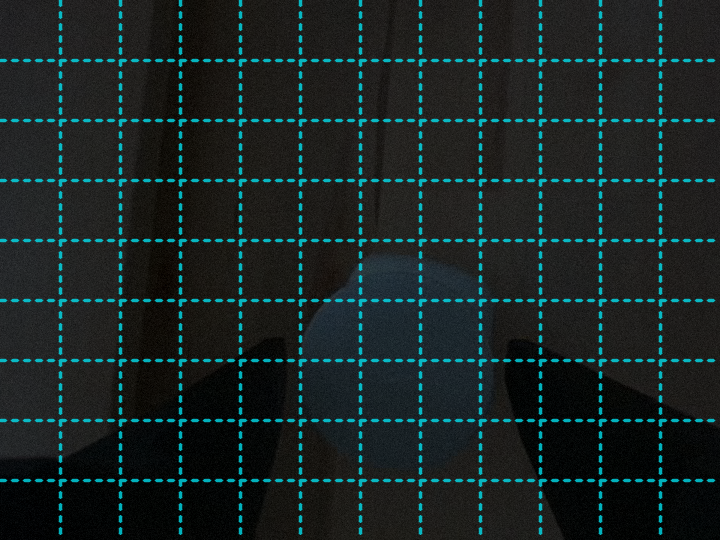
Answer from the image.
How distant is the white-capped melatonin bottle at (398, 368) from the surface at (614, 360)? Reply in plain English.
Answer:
10.6 centimeters or so.
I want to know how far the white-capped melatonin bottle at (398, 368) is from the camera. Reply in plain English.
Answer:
Close to 10.2 centimeters.
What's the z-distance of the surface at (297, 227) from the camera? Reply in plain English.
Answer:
Approximately 19.0 centimeters.
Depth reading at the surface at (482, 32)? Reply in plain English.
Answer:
It's about 18.2 centimeters away.
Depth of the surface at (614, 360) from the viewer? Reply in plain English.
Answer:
Estimated at 16.9 centimeters.
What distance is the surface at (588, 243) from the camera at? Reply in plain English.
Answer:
The surface at (588, 243) sits about 17.3 centimeters away.
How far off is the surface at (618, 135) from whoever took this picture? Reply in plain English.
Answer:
About 17.3 centimeters.
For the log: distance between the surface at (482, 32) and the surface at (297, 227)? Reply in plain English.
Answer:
It comes to 10.1 centimeters.
